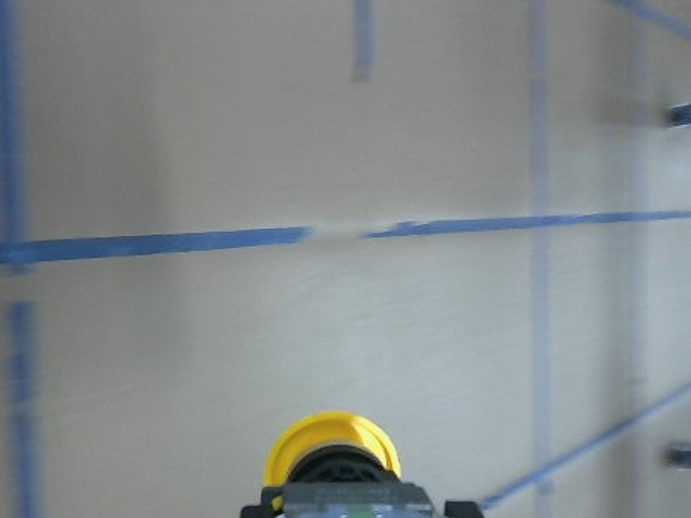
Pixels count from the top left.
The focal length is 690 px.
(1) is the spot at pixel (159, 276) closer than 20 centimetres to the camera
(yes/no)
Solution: no
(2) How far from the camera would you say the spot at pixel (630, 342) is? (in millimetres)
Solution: about 834 millimetres
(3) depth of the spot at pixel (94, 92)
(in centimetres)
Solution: about 34.1 centimetres
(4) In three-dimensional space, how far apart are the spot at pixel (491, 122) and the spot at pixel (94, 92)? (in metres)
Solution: about 0.370 metres
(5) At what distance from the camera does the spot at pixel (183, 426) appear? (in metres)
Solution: about 0.371 metres
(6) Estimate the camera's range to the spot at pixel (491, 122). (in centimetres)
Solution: about 61.1 centimetres
